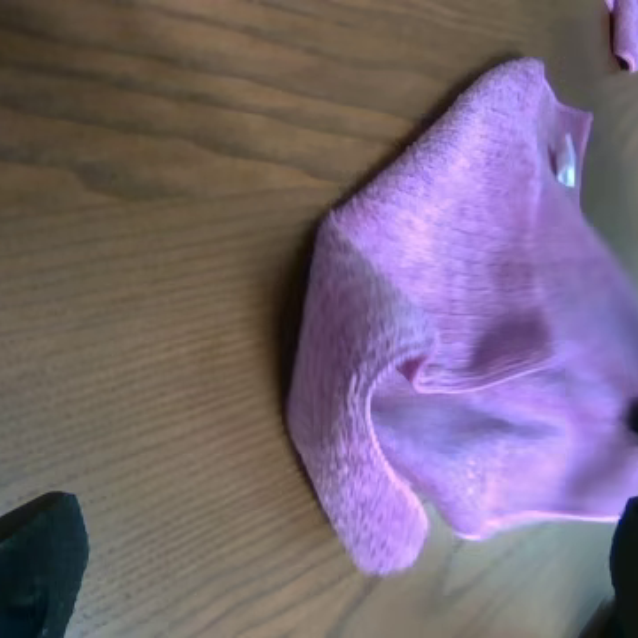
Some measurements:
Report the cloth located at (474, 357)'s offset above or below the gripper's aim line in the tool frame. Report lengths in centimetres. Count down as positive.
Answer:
+7.7
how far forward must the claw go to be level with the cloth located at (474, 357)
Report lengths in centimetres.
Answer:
19.0
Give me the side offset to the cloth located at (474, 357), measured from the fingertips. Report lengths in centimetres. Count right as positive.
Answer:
+6.9
